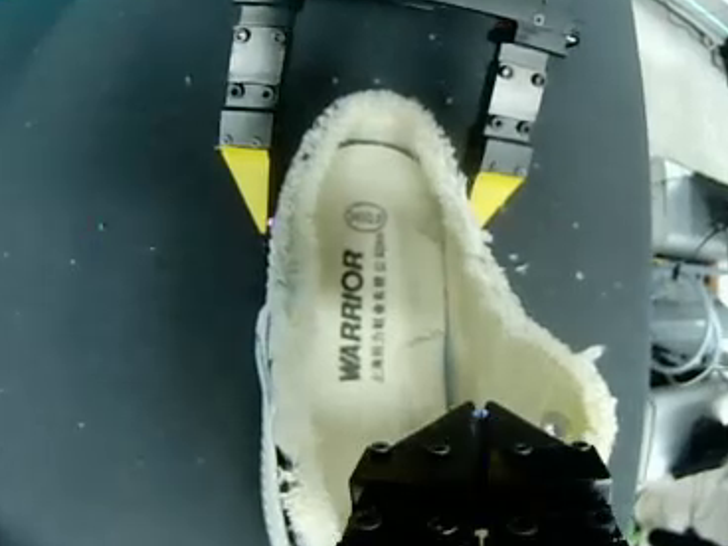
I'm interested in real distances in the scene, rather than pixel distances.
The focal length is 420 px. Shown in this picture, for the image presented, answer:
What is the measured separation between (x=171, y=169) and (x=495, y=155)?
0.469ft

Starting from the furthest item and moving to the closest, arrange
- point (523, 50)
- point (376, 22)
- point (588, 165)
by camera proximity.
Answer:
point (588, 165)
point (376, 22)
point (523, 50)

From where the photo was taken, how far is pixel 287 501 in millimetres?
142

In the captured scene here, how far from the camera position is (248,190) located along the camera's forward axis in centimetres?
15.1

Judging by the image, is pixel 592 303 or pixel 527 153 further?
pixel 592 303

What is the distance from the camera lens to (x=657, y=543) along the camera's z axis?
92.8 cm

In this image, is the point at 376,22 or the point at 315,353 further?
the point at 376,22

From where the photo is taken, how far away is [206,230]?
6.99 inches

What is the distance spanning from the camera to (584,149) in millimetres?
222

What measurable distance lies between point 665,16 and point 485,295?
2038 mm

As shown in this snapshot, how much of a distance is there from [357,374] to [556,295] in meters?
0.122

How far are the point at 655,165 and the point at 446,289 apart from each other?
36.61 inches

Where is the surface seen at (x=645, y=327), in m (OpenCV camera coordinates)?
(0.180, 0.038, 0.226)

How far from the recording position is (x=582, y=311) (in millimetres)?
214

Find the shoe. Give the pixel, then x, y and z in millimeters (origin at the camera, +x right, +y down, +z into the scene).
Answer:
(410, 347), at (18, 29, 163)

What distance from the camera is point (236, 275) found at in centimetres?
17.9

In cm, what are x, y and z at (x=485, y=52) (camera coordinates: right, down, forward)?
(6.4, -12.9, 21.1)

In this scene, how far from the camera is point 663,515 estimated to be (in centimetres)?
108.1
